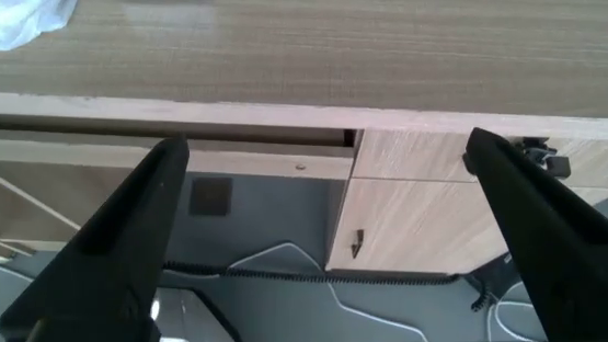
### What distance is the spot at (486, 121) from the camera at in centimeters?
36.0

### Could you estimate how far the spot at (1, 198) is from the camera in centimeters?
79.7

### delta depth the spot at (444, 200) vs the spot at (508, 126) in centimeters?
17.5

### How much distance lies between the spot at (444, 200) and the spot at (508, 126), point to point in centimeters?
19.6

### What's the 3D distance the spot at (1, 198) to the spot at (364, 130) in centimeters?
86.1

### What's the camera's distance to the spot at (364, 130) in centimeters?
39.0

